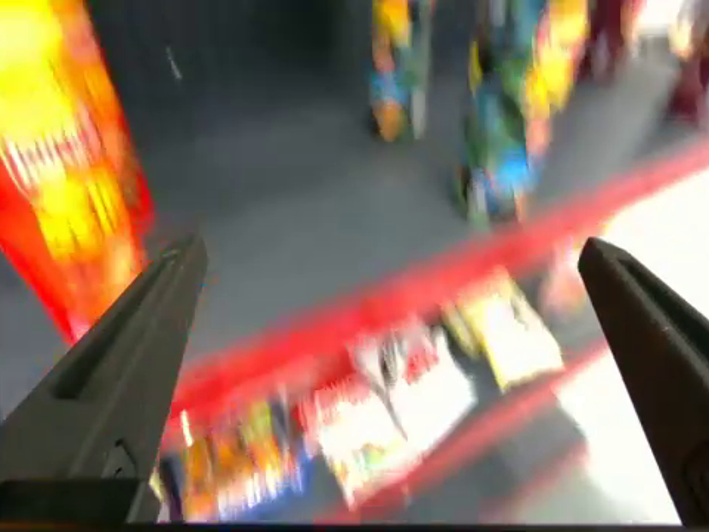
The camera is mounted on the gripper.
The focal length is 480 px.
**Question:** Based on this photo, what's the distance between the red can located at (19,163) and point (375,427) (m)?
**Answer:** 0.598

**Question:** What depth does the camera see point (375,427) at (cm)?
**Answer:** 70.3

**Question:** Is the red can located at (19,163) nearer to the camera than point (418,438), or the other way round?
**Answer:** red can located at (19,163)

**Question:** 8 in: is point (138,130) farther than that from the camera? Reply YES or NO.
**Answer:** YES.

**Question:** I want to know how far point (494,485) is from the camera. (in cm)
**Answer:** 107.1

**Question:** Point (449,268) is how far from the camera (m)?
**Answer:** 0.384

